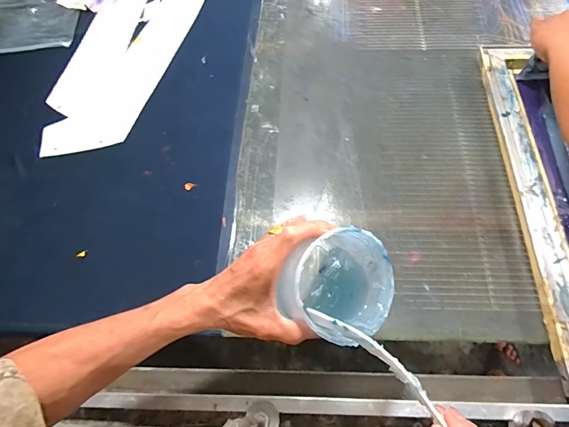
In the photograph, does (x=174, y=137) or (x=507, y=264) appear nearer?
(x=507, y=264)

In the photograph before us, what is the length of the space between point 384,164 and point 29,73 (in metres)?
0.688

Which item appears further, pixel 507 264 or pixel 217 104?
pixel 217 104

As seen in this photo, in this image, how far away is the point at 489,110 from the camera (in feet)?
1.937

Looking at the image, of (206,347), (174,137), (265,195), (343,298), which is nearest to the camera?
(343,298)

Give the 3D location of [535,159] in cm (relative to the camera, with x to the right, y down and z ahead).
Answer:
(38.7, -8.2, 52.5)

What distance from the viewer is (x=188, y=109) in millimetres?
673

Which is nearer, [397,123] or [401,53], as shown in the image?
[397,123]

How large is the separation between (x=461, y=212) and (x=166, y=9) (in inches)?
28.25

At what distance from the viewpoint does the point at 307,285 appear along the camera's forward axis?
1.306 ft

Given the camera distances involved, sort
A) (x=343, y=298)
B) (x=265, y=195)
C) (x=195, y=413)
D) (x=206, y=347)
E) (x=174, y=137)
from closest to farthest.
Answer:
(x=343, y=298) → (x=195, y=413) → (x=265, y=195) → (x=174, y=137) → (x=206, y=347)

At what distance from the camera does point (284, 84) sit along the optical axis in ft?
2.210

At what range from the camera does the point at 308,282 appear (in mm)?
400

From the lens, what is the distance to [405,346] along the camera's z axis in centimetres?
118.2

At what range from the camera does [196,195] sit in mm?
606

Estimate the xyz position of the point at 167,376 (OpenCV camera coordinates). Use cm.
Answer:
(-14.4, 20.3, 49.7)

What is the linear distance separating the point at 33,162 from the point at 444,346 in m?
1.170

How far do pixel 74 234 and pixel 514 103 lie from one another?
73.1cm

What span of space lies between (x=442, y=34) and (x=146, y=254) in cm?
67.7

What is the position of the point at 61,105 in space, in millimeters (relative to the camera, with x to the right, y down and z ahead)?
(-401, -199, 700)

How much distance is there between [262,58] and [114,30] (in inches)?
12.35

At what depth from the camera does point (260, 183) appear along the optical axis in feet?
1.949

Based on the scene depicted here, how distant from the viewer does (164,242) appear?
59.4 cm
